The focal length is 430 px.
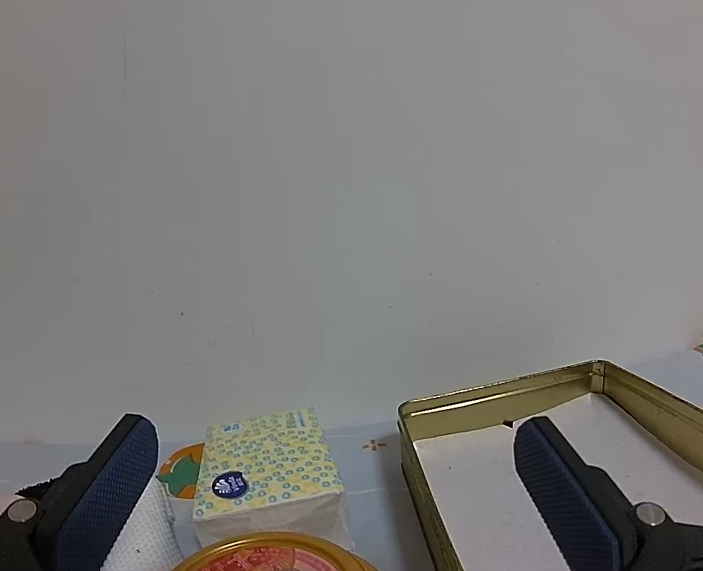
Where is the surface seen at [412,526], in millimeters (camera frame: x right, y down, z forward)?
(48, 183, 290)

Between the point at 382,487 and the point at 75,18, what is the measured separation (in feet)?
1.786

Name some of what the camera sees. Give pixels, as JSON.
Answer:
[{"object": "empty gold tin box", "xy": [648, 422]}]

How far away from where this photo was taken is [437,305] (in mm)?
405

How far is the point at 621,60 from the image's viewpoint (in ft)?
1.204

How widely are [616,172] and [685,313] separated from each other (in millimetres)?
226

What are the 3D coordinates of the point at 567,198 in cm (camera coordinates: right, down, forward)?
(22.2, -8.9, 39.7)

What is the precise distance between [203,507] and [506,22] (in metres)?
0.486

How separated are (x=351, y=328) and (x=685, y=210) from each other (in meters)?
0.439

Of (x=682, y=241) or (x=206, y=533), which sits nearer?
(x=206, y=533)

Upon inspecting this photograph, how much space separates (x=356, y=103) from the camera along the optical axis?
1.183ft

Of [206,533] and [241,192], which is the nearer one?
[206,533]

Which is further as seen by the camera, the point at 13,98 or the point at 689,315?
the point at 689,315

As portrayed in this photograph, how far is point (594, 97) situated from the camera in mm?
375

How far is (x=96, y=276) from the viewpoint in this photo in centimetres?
36.9

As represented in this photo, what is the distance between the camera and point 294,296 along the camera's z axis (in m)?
0.389

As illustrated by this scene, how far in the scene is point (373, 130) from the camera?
36.7cm

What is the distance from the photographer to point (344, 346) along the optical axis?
40.2 centimetres
